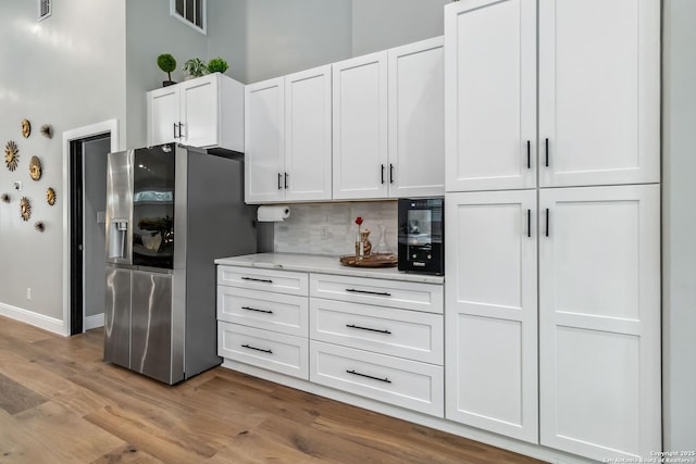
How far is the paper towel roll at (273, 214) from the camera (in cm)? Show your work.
Edge pixels: (256, 213), (290, 213)
Physical span ≈ 29.5 cm
Span in pixels = 290 - 256 = 34 px
Focal length ≈ 350 px
Depth = focal length × physical span / span in pixels = 350 × 29.5 / 34 = 303.7 cm
